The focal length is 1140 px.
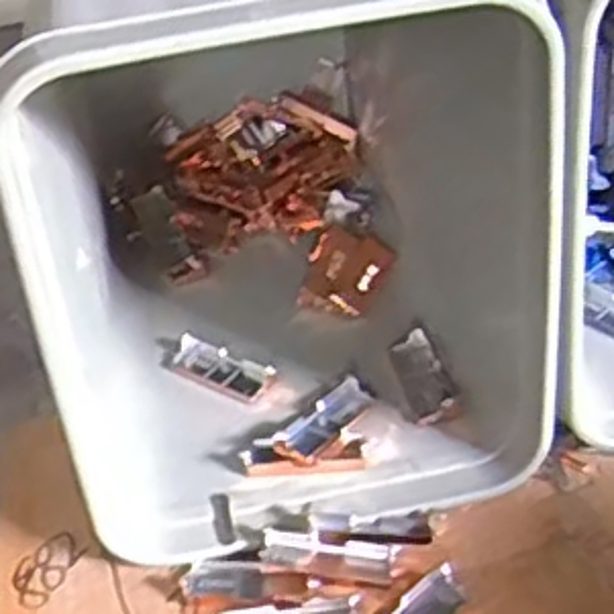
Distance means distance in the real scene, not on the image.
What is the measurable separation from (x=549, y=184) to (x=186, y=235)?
29.8cm

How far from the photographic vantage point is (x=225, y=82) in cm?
74.1

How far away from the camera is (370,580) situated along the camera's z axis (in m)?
0.514

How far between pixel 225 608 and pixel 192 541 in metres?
0.037

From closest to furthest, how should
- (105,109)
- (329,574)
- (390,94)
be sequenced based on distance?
1. (329,574)
2. (390,94)
3. (105,109)

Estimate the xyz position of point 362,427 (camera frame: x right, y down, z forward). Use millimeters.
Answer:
(27, 60, 575)

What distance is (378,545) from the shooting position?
20.64 inches

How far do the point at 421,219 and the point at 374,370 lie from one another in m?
0.100

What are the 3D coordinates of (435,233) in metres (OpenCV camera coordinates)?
(0.072, -0.041, 0.642)

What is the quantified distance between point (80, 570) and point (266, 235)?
0.813 ft

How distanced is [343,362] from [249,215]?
0.445 feet

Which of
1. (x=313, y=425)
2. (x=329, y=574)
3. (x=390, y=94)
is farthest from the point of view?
(x=390, y=94)

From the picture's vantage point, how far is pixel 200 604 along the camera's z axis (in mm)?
515

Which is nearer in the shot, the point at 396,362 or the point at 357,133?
the point at 396,362

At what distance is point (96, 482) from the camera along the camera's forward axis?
1.617 ft

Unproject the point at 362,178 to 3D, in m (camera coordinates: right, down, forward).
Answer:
(0.036, -0.085, 0.749)

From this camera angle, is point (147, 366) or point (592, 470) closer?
point (592, 470)

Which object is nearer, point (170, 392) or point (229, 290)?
point (170, 392)

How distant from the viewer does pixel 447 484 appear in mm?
550

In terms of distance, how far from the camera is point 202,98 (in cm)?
74.3

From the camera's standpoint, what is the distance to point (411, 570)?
1.713 ft

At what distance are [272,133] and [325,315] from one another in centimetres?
15.7

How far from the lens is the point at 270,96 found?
2.456 feet
